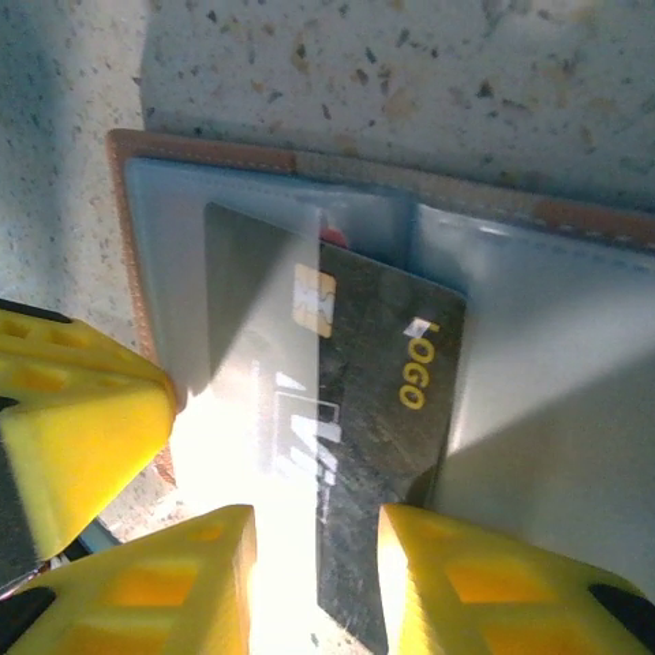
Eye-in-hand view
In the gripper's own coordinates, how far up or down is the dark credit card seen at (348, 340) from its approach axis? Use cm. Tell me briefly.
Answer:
Move 3.3 cm up.
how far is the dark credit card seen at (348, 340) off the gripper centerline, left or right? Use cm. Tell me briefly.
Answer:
0.5 cm right, approximately.
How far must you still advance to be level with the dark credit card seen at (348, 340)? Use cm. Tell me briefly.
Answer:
Roughly 0.8 cm.
